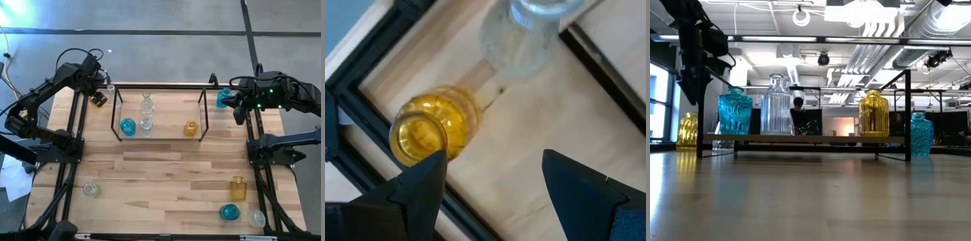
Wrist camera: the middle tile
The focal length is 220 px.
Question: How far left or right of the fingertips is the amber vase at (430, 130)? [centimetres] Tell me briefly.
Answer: From here, 4.0 cm to the left.

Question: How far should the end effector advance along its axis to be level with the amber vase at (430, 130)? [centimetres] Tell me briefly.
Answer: About 2.7 cm along the axis.

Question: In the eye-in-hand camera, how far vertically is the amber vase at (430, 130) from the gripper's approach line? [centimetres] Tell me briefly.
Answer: Around 0.5 cm up, I think.

